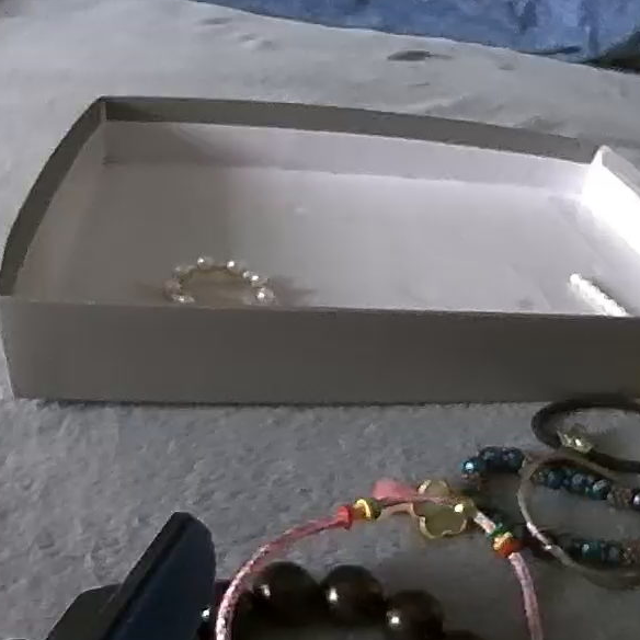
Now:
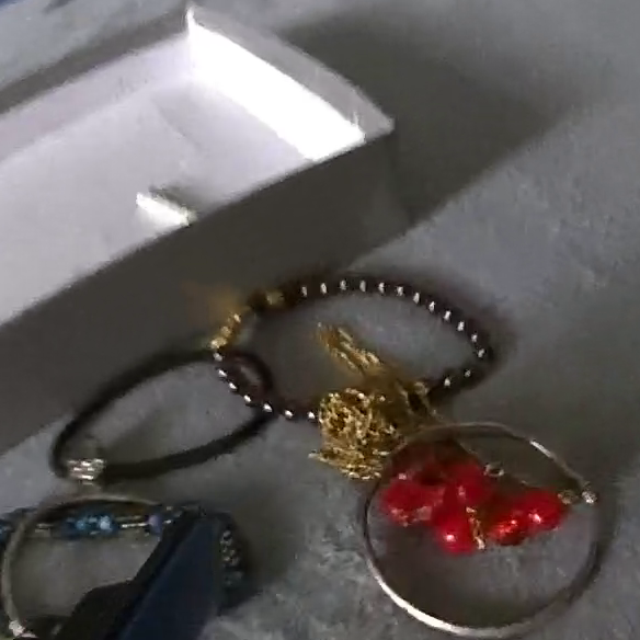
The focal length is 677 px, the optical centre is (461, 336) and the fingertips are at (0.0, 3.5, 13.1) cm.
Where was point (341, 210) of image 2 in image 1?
out of view
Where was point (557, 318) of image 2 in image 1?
out of view
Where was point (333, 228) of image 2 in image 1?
out of view
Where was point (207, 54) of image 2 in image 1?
[598, 187]
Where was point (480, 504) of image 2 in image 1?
out of view
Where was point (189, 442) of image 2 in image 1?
out of view
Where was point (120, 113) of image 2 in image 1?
[524, 195]
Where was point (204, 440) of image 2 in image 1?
out of view
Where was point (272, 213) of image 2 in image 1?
out of view
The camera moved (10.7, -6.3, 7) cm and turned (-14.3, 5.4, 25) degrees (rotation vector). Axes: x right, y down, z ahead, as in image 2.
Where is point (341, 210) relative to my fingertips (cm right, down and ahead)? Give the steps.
In image 1: out of view, so can't triangulate
Depth by eye ≈ 18.3 cm
Right of the camera = (x - centre x) * depth / focal length = (341 - 461) * 18.3 / 677 = -3.2 cm
Down from the camera = (y - centre y) * depth / focal length = (210 - 336) * 18.3 / 677 = -3.4 cm
From the fingertips = (right, down, depth) - fingertips = (-3.2, -3.4, 18.3) - (0.0, 3.5, 13.1) = (-3.2, -6.9, 5.2) cm
Is that point where the fingertips would close? no
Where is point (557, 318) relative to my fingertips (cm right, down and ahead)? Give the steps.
In image 1: out of view, so can't triangulate
Depth by eye ≈ 17.6 cm
Right of the camera = (x - centre x) * depth / focal length = (557 - 461) * 17.6 / 677 = 2.5 cm
Down from the camera = (y - centre y) * depth / focal length = (318 - 336) * 17.6 / 677 = -0.5 cm
From the fingertips = (right, down, depth) - fingertips = (2.5, -0.5, 17.6) - (0.0, 3.5, 13.1) = (2.5, -4.0, 4.5) cm
Is that point where the fingertips would close? no
